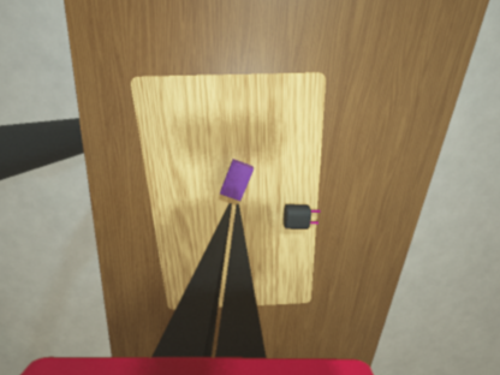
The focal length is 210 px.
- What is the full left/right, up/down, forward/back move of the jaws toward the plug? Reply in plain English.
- In the tool frame, the plug is offset from the fingertips by 8.2 cm right, 7.3 cm down and 10.6 cm forward.
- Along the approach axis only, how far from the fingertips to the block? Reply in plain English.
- Only counting the approach direction, the block is forward of the fingertip plane by 11.2 cm.
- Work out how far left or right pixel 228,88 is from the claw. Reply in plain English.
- Relative to the jaws, the side-to-side position of pixel 228,88 is 1.3 cm left.
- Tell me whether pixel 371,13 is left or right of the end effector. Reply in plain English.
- From the hand's current position, pixel 371,13 is to the right.
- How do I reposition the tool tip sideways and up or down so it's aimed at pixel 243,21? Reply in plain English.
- The end effector points straight at pixel 243,21 after shifting 0.6 cm right and 17.5 cm up.
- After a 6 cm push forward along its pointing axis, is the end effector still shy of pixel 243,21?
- yes
